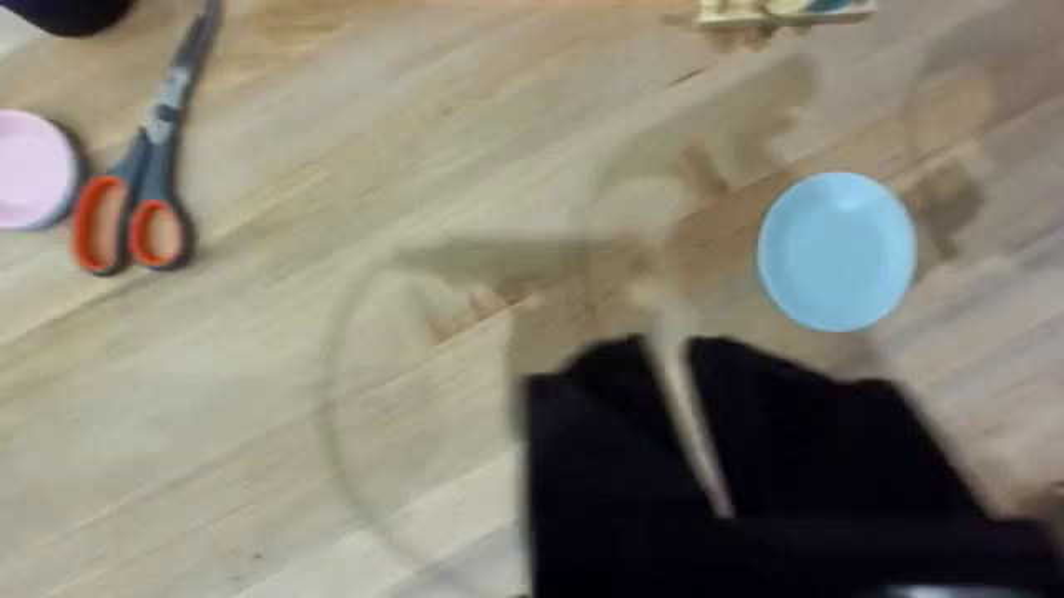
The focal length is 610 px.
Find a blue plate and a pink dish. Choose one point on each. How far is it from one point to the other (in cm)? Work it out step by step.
Blue plate: at (838, 249), depth ≈ 43.8 cm
Pink dish: at (34, 170), depth ≈ 41.3 cm
Offset across the image ≈ 56.4 cm
Depth offset = 43.8 − 41.3 = 2.5 cm
Total distance = √(offset across the image² + depth offset²) = √(56.4² + 2.5²) = 56.5 cm
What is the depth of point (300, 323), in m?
0.43
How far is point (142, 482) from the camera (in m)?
0.42
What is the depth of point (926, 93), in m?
0.45
